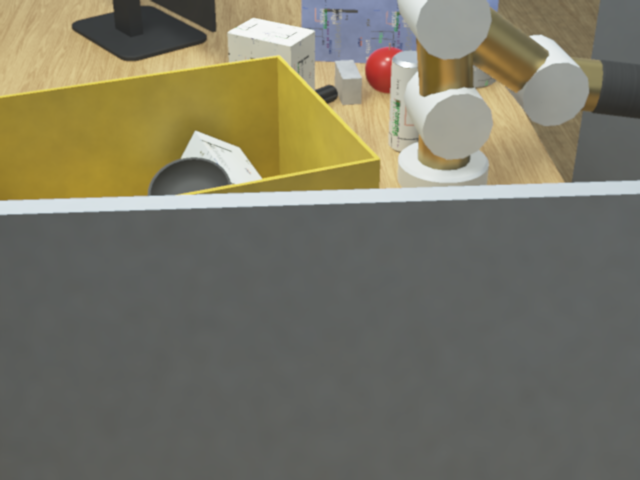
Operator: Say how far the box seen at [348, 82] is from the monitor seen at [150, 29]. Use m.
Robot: Approx. 0.46 m
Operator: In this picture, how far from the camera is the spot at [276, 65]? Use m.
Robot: Approx. 1.25 m
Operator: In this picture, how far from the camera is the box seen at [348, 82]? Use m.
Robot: Approx. 1.51 m
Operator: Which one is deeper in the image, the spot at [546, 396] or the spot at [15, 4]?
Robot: The spot at [15, 4]
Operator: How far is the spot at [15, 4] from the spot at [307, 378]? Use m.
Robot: Approx. 1.35 m
